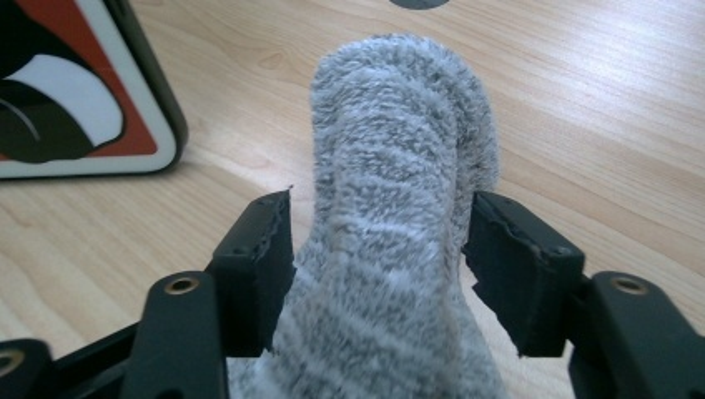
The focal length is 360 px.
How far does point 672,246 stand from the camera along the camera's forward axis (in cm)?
15.3

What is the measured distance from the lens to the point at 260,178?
0.608ft

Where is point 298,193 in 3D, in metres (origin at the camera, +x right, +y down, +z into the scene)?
(-0.026, -0.003, 0.179)

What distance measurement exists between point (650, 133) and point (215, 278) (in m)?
0.210

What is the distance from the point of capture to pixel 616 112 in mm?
184

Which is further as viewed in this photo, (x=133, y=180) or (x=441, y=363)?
(x=133, y=180)

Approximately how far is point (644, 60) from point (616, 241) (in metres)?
0.113

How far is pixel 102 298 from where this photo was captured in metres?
0.165

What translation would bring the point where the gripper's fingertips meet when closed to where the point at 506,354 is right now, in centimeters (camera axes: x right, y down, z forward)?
(5.3, 5.3, 3.0)

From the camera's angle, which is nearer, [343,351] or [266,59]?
[343,351]

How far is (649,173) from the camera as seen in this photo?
0.549 ft

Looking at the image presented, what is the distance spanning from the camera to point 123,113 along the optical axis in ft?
0.528

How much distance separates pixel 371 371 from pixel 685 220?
162 mm

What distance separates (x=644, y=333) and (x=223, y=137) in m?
0.192

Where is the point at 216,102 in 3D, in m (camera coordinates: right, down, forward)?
(-0.078, -0.057, 0.210)

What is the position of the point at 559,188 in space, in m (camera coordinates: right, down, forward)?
(0.098, -0.005, 0.168)

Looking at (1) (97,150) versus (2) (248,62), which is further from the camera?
(2) (248,62)

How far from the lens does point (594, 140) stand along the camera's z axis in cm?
17.8

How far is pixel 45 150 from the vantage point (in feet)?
0.575

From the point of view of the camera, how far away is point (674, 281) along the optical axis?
0.147 meters

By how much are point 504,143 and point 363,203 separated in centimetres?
12.8

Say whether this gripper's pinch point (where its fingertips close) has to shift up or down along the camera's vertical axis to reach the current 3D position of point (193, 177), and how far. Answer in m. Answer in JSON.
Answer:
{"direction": "up", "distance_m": 0.020}

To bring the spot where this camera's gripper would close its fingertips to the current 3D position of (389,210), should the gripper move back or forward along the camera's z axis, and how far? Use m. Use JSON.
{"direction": "back", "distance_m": 0.028}

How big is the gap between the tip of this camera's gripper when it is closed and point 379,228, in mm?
31

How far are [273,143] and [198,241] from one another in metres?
0.063

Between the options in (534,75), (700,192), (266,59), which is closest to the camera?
(700,192)

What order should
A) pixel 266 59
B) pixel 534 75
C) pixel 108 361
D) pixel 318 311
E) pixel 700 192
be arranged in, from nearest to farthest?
pixel 108 361, pixel 318 311, pixel 700 192, pixel 534 75, pixel 266 59
